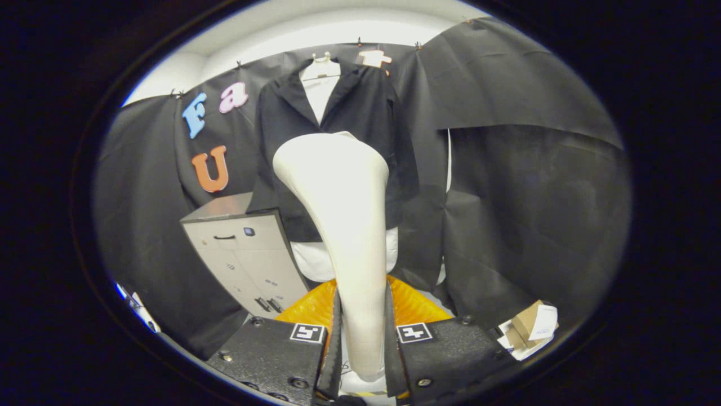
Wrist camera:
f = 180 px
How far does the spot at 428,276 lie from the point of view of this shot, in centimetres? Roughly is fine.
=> The camera is 117 cm from the spot at 428,276.
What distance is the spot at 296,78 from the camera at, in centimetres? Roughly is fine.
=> Roughly 38 cm.
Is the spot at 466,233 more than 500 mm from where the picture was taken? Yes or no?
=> yes
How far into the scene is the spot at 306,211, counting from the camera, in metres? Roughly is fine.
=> Roughly 0.49 m.
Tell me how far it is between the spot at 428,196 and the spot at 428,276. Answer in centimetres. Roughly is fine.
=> About 67 cm, straight-line.
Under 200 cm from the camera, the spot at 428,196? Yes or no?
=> yes
